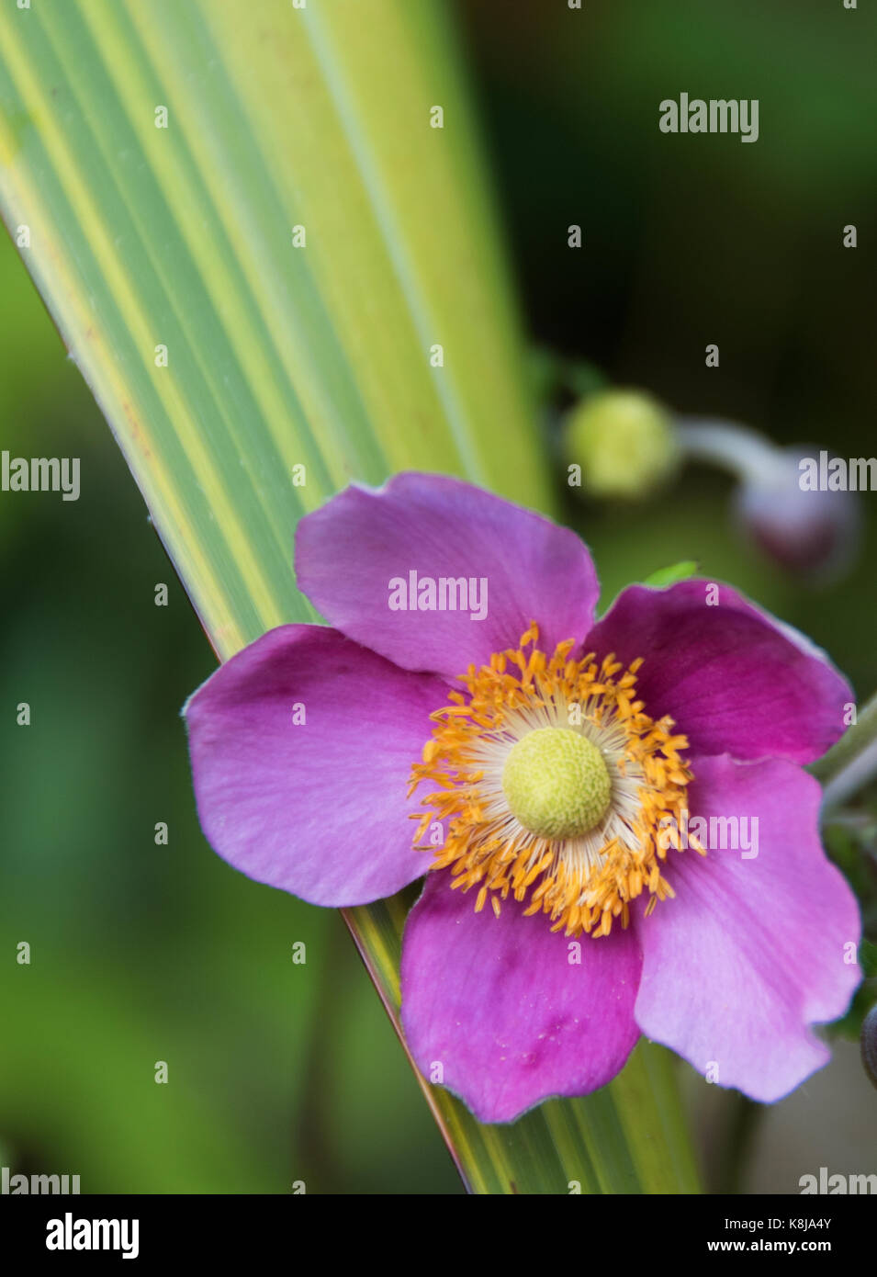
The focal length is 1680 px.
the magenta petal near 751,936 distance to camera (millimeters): 125
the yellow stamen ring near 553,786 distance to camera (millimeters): 133
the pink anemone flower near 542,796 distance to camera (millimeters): 133
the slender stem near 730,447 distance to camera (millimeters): 188
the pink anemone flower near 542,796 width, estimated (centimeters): 5.4
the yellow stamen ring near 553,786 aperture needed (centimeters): 2.4
